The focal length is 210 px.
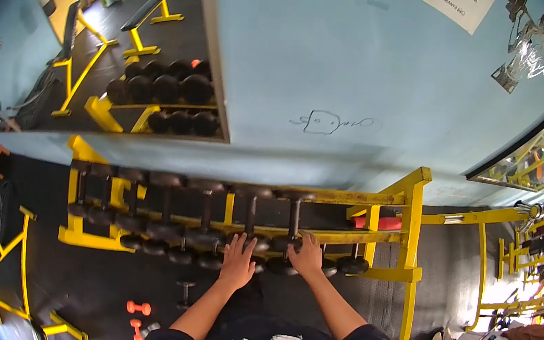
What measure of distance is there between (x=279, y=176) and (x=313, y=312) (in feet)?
2.28

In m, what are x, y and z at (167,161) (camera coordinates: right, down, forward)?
(-0.607, -0.051, 1.124)

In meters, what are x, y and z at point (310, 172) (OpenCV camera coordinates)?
(0.197, 0.013, 1.068)

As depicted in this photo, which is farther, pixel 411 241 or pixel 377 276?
pixel 377 276

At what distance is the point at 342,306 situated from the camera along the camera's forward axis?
397 millimetres

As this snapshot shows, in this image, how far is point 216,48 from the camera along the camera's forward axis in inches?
15.94

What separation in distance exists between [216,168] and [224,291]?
0.79m

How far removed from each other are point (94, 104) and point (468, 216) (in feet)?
6.70

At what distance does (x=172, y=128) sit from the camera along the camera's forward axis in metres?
1.20

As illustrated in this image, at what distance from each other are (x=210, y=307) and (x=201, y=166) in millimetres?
868

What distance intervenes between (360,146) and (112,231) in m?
1.43

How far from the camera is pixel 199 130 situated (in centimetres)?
120.2

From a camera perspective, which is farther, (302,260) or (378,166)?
(378,166)

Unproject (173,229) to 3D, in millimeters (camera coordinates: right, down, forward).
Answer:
(-331, 198, 634)

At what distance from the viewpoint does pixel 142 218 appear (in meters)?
0.62

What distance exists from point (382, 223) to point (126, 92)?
1.85 m

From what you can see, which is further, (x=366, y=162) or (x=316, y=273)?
(x=366, y=162)

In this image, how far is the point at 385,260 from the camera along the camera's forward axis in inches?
52.89

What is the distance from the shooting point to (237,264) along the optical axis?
53.3cm

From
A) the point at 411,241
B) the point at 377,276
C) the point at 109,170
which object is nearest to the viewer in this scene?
the point at 109,170

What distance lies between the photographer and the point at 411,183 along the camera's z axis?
0.77 metres

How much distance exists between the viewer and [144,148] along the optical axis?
105.2 centimetres

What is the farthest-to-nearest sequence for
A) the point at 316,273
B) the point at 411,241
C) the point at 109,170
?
the point at 411,241 → the point at 109,170 → the point at 316,273
